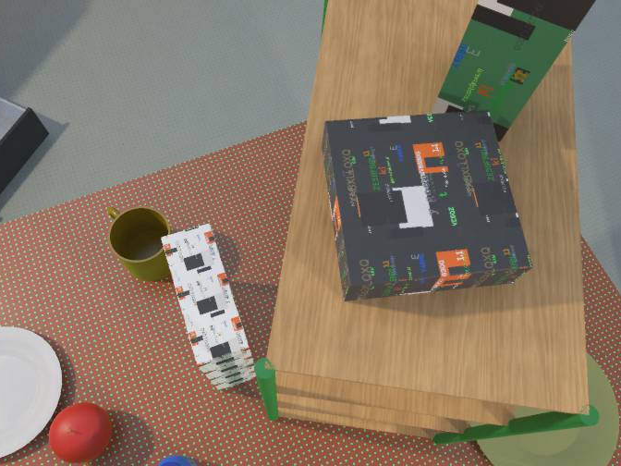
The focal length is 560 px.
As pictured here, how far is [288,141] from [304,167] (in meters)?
0.523

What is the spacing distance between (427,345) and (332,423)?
1.417ft

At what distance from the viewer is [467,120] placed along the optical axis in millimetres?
450

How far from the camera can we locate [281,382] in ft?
1.785

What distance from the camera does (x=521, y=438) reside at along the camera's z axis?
0.807 meters

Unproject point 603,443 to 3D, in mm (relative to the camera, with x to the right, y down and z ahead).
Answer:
(427, 306, 800)

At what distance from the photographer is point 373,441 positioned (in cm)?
80.1

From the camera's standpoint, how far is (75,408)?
74.5cm

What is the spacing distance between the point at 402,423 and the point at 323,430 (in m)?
0.170

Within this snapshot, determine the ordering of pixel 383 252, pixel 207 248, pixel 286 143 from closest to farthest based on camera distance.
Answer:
pixel 383 252 < pixel 207 248 < pixel 286 143

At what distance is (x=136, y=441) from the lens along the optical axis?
788mm

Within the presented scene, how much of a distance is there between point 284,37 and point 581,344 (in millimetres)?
1968

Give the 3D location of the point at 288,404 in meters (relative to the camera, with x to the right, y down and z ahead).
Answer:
(-0.026, 0.206, 0.673)

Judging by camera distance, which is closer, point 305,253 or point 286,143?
point 305,253

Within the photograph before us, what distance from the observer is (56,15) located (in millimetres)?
2160

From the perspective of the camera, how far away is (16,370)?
81.3 cm

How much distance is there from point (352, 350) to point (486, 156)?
18.4 centimetres

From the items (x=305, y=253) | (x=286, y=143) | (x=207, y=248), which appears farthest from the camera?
(x=286, y=143)

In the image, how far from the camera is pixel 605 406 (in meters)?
0.820

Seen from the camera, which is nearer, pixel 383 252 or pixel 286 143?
pixel 383 252

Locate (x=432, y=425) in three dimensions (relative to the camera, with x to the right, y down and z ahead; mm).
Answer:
(148, 233, 671)

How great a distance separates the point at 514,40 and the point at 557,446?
0.647 m
